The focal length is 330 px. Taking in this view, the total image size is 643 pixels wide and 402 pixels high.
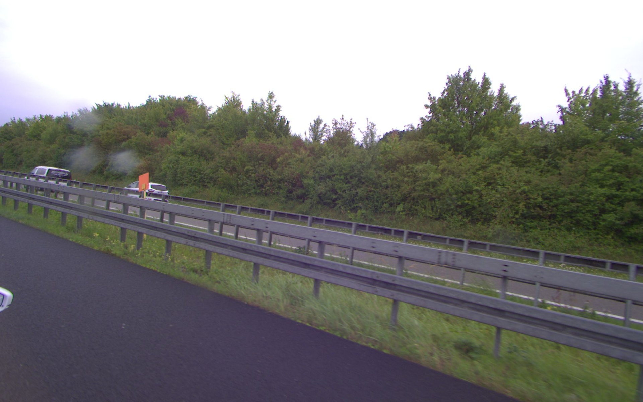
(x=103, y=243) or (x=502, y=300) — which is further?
(x=103, y=243)

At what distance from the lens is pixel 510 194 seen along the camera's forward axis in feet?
61.4

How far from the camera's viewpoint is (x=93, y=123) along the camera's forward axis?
163ft

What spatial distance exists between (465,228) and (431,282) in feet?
45.5

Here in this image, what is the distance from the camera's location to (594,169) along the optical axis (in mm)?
16891

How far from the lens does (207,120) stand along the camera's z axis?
39904 millimetres

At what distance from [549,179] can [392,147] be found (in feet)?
32.0

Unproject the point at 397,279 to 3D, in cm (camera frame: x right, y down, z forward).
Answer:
(170, 152, 757)

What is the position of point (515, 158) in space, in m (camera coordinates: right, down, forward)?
(11.93, -3.07, 20.49)

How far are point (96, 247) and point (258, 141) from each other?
90.0 ft

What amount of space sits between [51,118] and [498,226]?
95.7 m

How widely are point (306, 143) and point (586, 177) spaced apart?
21.8 meters

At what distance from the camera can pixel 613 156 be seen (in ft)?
54.3

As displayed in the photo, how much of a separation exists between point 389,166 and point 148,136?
32353 millimetres

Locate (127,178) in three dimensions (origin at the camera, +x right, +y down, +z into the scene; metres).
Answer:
(-23.03, -3.57, 38.91)

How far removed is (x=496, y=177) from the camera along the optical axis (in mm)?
20014

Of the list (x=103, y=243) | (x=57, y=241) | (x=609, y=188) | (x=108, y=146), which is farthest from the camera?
(x=108, y=146)

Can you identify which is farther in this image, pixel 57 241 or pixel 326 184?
pixel 326 184

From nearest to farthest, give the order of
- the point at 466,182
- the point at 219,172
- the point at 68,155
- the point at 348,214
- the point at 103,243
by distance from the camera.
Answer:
the point at 103,243
the point at 466,182
the point at 348,214
the point at 219,172
the point at 68,155

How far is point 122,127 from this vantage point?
140ft

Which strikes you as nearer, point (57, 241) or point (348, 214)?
point (57, 241)

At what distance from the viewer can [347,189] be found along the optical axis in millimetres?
24445

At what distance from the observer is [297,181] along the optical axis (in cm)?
2620
